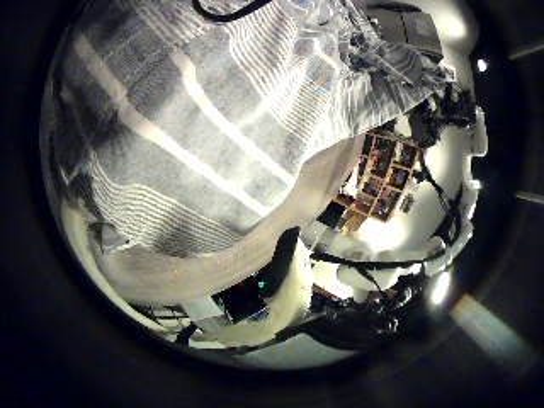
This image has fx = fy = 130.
Q1. If I'm looking through this camera, how far away is point x=383, y=175?
A1. 1728 mm.

Q2. How far does the camera sit from point x=361, y=184?
A2. 1936 mm.

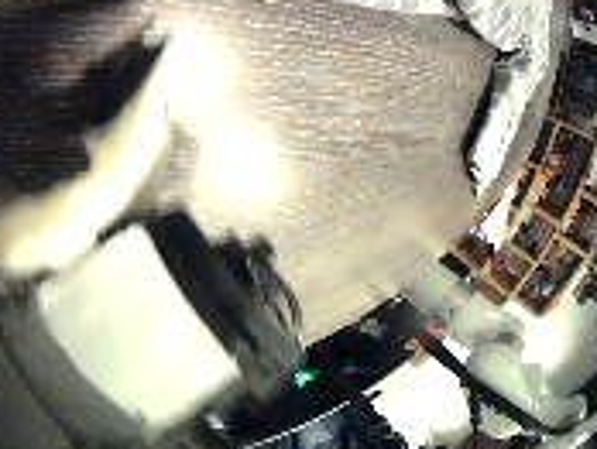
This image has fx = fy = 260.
Q3. If I'm looking through this camera, how far away is point x=454, y=53?
A3. 116 mm.

Q4. How far does the camera sit from point x=84, y=125?
A4. 49 mm.

